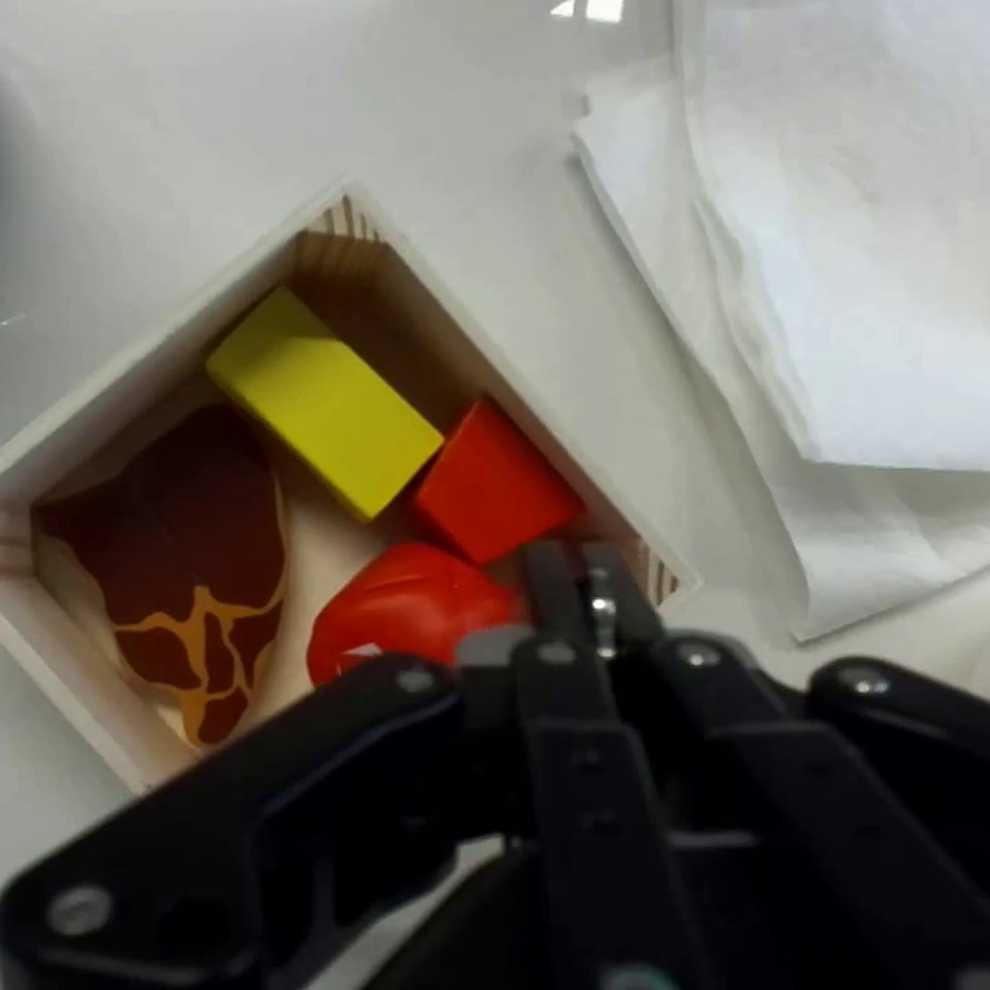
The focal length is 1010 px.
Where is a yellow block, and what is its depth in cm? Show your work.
Position in the image: (292, 373)
Edges: (239, 325), (407, 483)
Span in the image = sqrt((407 - 239)^2 + (483 - 325)^2) = 231 px
Real span: about 6.0 cm
Depth = focal length * real span / span in the image = 1010 * 6.0 / 231 = 26.2 cm
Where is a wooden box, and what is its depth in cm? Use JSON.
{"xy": [334, 252], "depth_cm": 24.7}
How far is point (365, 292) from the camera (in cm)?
27.2
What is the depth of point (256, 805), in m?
0.10
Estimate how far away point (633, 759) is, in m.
0.10
